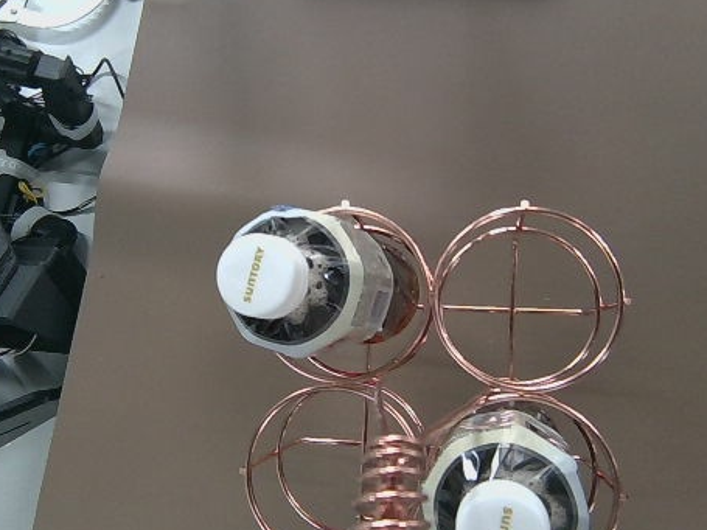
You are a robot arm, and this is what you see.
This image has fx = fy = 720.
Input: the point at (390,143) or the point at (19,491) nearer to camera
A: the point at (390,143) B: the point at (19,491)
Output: A
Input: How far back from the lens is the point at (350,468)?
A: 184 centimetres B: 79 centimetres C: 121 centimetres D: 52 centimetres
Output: D
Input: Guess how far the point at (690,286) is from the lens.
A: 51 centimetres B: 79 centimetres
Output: A
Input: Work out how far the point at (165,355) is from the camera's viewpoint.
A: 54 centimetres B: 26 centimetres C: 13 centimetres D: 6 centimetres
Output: A
